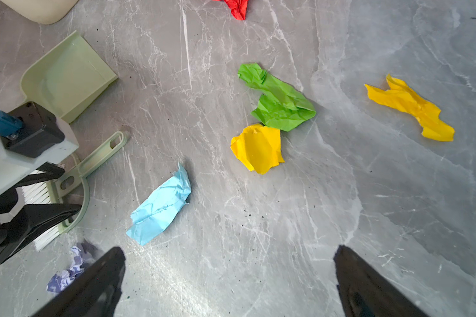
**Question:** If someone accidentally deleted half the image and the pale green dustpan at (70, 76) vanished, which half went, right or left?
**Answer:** left

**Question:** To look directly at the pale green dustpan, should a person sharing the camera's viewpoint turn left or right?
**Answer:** left

